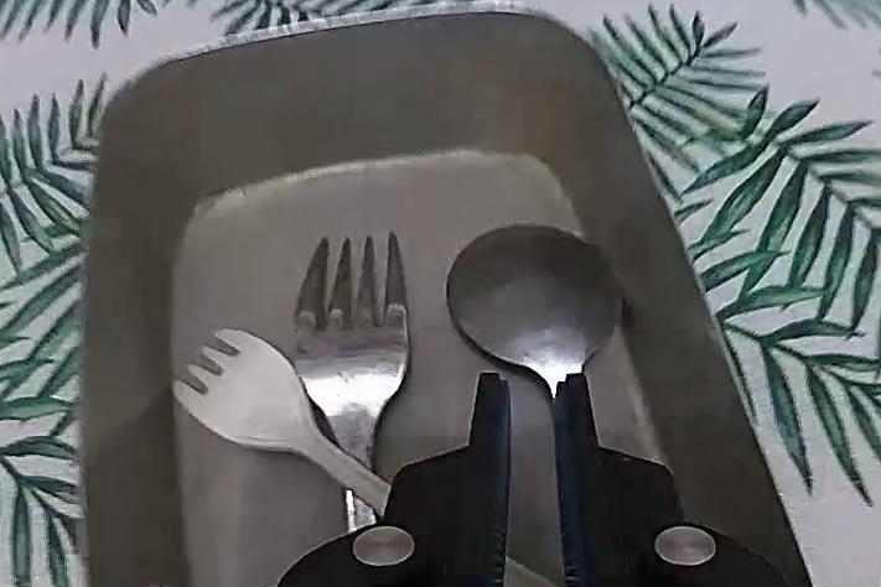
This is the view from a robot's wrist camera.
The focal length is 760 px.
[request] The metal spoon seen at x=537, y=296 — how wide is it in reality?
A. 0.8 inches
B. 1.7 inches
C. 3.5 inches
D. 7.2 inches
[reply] B
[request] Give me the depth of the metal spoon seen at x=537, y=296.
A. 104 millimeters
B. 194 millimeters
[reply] B
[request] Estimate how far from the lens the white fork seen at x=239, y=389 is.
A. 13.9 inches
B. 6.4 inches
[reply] B
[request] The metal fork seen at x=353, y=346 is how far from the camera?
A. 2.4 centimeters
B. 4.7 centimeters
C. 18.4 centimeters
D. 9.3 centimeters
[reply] C
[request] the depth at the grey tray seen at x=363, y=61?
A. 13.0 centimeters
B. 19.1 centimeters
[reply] B
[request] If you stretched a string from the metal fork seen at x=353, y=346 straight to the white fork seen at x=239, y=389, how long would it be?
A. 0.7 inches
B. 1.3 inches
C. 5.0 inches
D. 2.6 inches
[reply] B
